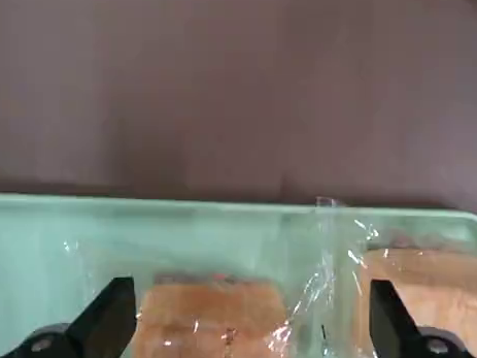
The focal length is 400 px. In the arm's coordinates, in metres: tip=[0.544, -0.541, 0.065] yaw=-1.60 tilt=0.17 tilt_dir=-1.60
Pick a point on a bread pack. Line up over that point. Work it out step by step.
Bread pack: pixel (215, 335)
Spot straight below the gripper: (242, 232)
Offset right in the picture ≈ -0.015 m
Offset up in the picture ≈ -0.031 m
Picture right, in the arm's axes = (cos(yaw), sin(yaw)) = (cos(-1.60), sin(-1.60)) = (-0.029, -1.000)
Picture up, in the arm's axes = (-sin(yaw), cos(yaw)) = (1.000, -0.029)
Move = offset right × picture right + offset up × picture up = -0.015 × (-0.029, -1.000) + (-0.031) × (1.000, -0.029) = (-0.031, 0.016) m
Target = tip + move = (0.544, -0.541) + (-0.031, 0.016) = (0.513, -0.525) m
Distance to move = √((-0.031)² + 0.016²) = 0.035 m
Already lined up (within 0.02 m)? 0.035 ≥ 0.02, so no
